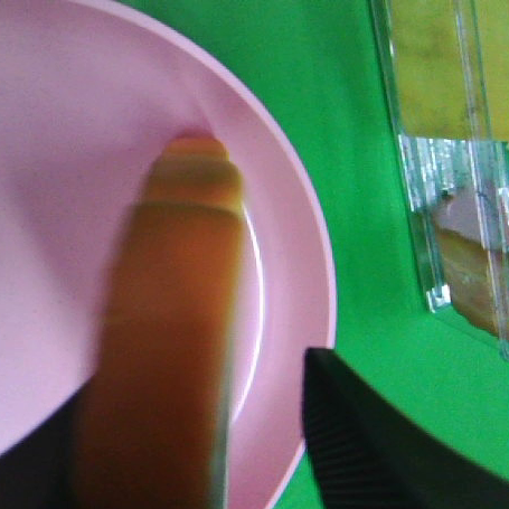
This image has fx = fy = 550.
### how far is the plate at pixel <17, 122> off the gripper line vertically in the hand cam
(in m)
0.048 up

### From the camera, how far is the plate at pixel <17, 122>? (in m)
0.162

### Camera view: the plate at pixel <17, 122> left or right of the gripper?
left

